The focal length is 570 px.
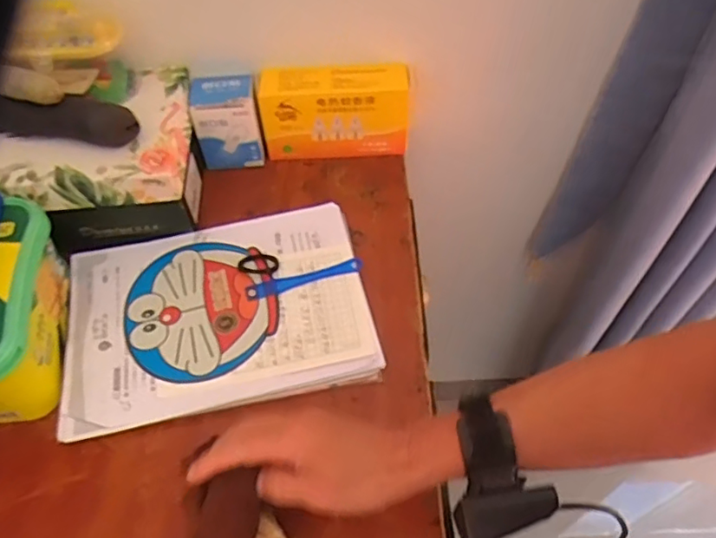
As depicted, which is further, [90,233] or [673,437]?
[90,233]

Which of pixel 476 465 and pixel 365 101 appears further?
pixel 365 101

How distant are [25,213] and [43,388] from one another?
16.8 cm

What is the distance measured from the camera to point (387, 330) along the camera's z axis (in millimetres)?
582

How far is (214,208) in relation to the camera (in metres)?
0.69

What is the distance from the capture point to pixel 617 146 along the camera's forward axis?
2.596 ft

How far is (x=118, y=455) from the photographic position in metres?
0.52

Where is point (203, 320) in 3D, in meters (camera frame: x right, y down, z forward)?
(-0.157, 0.052, 0.581)

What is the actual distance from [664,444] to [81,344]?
51.9 centimetres

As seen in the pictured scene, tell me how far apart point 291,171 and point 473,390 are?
2.841 feet

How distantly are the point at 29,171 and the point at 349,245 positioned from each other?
33.5 centimetres

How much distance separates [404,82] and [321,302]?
0.892 feet

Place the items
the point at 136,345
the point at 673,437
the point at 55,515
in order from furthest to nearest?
1. the point at 136,345
2. the point at 55,515
3. the point at 673,437

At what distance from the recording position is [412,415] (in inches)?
20.91

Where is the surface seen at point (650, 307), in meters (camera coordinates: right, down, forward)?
(0.434, 0.057, 0.847)

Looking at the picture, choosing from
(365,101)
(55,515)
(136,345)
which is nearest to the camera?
(55,515)

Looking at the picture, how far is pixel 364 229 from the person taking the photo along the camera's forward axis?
0.66 m

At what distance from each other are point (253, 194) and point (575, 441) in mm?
465

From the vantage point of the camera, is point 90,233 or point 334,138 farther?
point 334,138

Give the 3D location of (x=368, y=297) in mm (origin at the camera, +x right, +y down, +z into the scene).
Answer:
(11, 30, 601)

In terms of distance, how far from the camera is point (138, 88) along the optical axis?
643mm

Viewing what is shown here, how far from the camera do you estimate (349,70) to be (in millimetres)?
672

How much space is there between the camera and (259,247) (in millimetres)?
631
